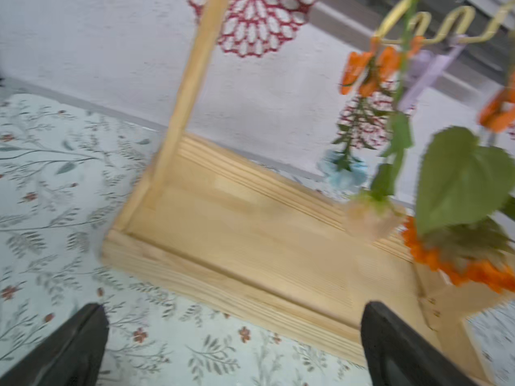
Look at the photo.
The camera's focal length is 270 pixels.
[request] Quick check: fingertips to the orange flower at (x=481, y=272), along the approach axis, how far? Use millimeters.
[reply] around 101 mm
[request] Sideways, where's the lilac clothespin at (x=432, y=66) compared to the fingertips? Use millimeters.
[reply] right by 187 mm
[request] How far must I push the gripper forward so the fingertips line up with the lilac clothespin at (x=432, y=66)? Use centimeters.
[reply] around 21 cm
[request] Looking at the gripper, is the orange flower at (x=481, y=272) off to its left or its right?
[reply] right
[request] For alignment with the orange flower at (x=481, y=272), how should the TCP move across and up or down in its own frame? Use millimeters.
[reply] right by 200 mm, then down by 91 mm
